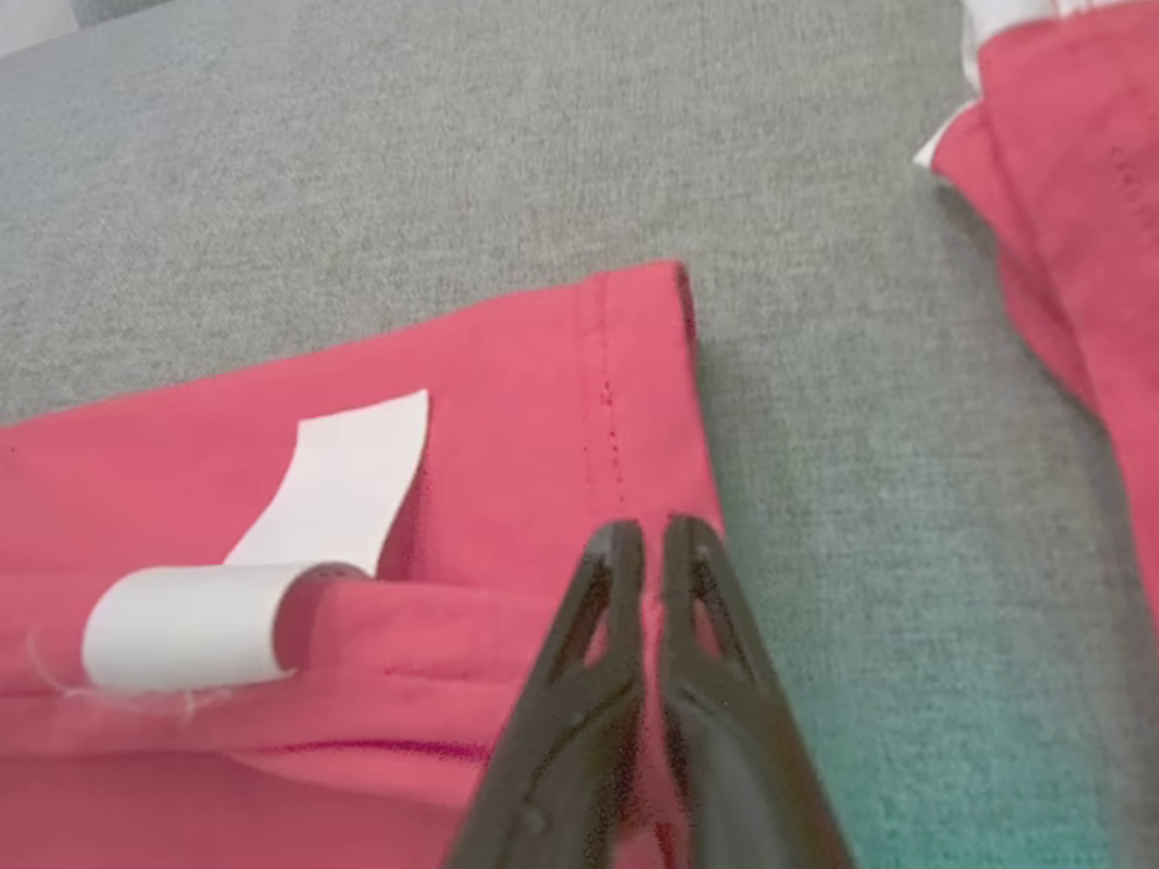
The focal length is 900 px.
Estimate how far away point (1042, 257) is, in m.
0.121
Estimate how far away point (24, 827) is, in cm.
13.1
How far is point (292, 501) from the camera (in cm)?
13.2
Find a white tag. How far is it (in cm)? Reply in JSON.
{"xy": [180, 620], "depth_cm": 10.0}
